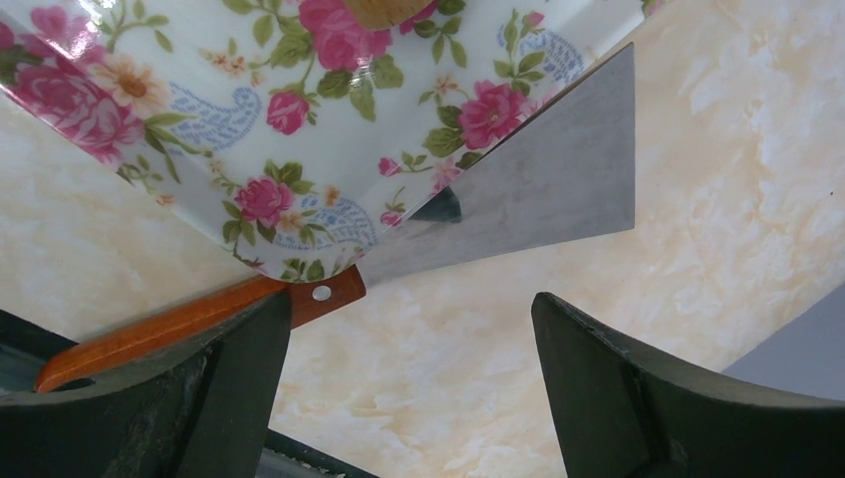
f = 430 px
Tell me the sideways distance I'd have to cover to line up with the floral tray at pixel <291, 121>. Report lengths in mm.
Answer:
Around 38 millimeters left.
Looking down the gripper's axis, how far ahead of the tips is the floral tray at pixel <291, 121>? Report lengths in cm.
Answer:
The floral tray at pixel <291, 121>: 3.8 centimeters.
